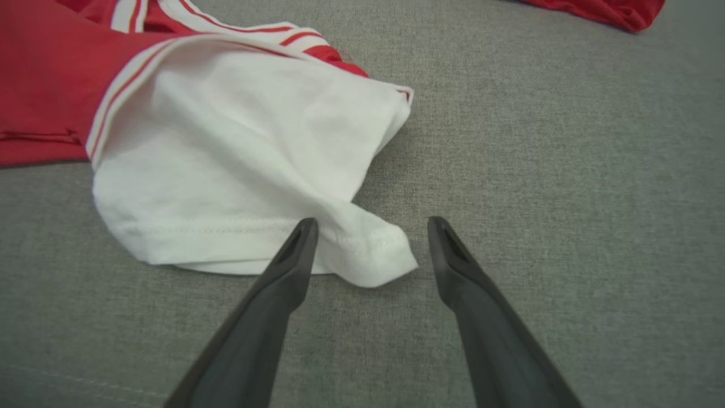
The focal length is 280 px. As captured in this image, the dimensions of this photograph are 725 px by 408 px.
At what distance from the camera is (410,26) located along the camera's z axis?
0.175 m

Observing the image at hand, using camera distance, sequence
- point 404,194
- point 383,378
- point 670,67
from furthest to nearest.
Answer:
1. point 670,67
2. point 404,194
3. point 383,378

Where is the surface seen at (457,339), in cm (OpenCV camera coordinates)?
(3.5, 5.0, 10.3)

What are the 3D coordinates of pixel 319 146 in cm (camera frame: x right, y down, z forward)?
(-1.6, -2.1, 10.3)

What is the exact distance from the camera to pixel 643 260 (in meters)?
0.110

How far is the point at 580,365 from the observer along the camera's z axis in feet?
0.325

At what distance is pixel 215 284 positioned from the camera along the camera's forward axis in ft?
0.377

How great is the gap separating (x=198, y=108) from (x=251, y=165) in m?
0.029

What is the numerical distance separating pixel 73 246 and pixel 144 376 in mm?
70

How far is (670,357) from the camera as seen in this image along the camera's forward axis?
97 millimetres

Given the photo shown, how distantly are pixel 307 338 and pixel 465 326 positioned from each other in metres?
0.061

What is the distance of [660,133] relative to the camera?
134 mm

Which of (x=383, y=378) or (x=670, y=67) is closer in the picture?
(x=383, y=378)

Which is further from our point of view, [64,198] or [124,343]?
[64,198]

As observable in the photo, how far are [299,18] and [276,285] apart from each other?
18.1 cm

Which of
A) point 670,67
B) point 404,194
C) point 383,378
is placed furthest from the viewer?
point 670,67

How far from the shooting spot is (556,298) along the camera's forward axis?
0.107m

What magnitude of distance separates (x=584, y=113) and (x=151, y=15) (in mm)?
265

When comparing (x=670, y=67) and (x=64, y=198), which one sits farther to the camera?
(x=670, y=67)

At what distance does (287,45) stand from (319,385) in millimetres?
155

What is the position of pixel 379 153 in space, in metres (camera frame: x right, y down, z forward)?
(0.009, -0.024, 0.133)

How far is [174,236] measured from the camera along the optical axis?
0.109 meters

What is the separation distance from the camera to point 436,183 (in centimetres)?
12.6
